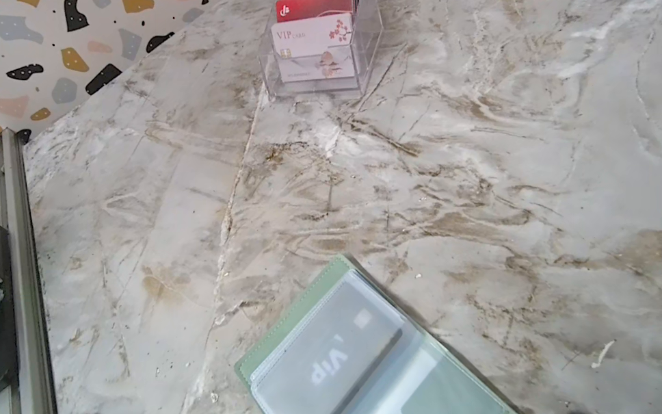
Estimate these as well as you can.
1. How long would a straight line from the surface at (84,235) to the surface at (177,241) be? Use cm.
12.2
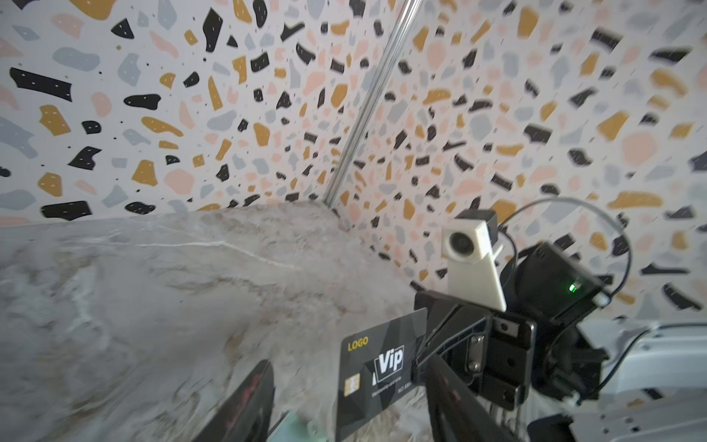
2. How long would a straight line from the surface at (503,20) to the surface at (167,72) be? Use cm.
73.2
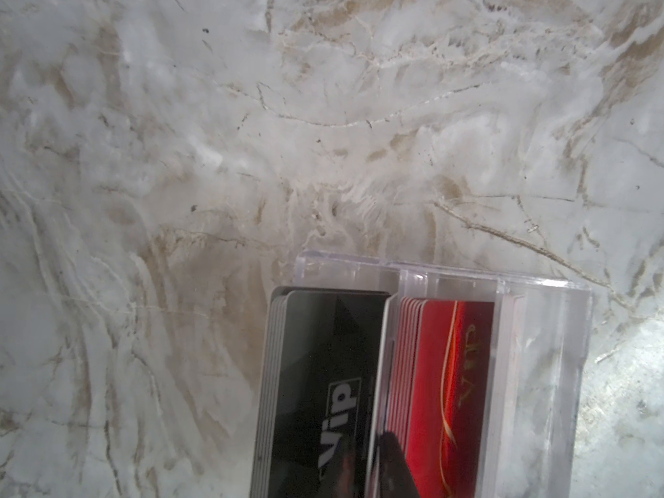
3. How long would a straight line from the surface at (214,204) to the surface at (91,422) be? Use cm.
12.9
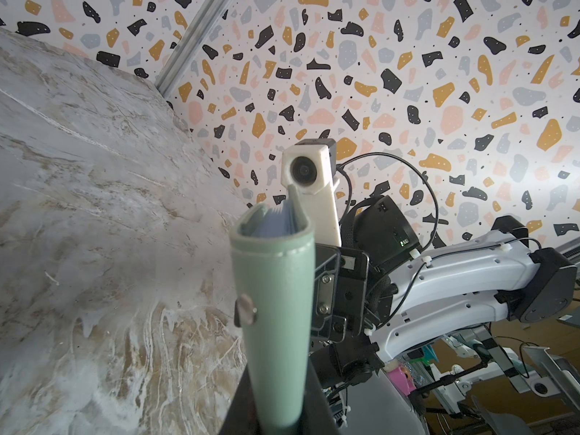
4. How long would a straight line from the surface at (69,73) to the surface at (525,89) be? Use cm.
95.1
